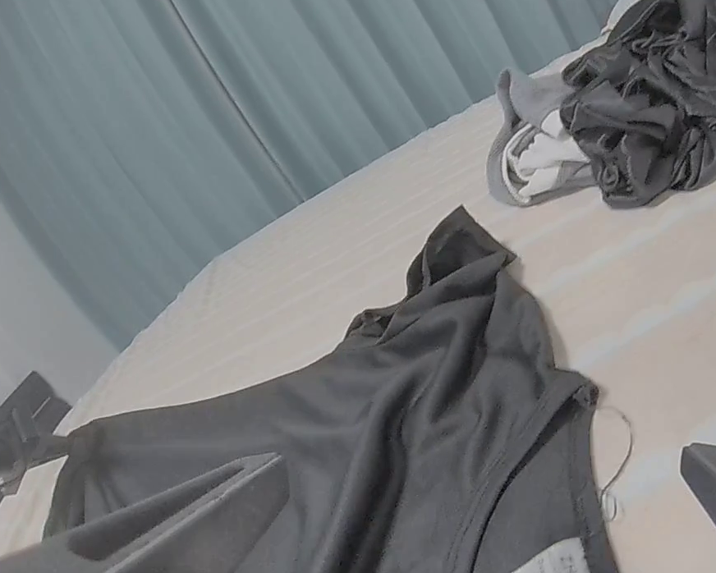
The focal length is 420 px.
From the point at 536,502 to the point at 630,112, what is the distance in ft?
0.801

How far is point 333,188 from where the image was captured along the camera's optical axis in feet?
4.233

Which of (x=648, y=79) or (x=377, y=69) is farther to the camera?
(x=377, y=69)

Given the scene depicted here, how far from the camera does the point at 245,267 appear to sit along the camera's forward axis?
3.503 ft

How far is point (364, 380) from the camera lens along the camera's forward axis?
0.300 meters

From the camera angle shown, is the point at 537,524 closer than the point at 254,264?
Yes

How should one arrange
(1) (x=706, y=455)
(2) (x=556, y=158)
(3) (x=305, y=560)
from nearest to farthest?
1. (1) (x=706, y=455)
2. (3) (x=305, y=560)
3. (2) (x=556, y=158)

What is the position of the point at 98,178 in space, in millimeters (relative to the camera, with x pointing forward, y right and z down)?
(1943, -1276, -482)

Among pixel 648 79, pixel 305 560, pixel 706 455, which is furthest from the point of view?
pixel 648 79

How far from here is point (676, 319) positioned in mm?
173

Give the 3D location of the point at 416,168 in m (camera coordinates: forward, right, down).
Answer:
(0.818, 0.111, -0.232)

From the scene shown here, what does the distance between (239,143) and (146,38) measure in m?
0.593

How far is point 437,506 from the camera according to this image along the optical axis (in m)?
0.187

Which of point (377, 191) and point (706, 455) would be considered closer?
point (706, 455)

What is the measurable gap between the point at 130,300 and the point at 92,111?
3.271ft

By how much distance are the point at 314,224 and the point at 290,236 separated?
0.102 metres

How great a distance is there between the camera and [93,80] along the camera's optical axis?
168.9 centimetres

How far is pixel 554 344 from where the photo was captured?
222 millimetres

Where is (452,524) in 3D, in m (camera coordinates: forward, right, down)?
(0.173, 0.037, 0.106)

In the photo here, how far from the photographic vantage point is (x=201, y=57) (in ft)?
5.055

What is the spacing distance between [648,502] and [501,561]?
61 millimetres

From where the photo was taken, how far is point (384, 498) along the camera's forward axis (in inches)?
8.24

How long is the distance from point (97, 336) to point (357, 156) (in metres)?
1.940
